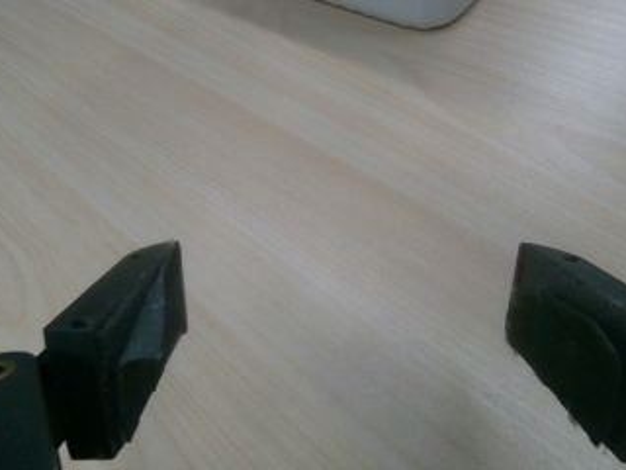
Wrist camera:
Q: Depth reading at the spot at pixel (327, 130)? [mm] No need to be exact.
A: 190mm
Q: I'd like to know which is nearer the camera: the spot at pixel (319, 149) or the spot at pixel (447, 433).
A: the spot at pixel (447, 433)
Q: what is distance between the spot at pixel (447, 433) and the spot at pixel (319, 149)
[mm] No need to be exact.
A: 118mm
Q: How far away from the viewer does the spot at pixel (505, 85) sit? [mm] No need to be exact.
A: 195mm
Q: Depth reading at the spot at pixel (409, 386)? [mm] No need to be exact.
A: 131mm
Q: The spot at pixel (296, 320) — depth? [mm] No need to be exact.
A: 145mm
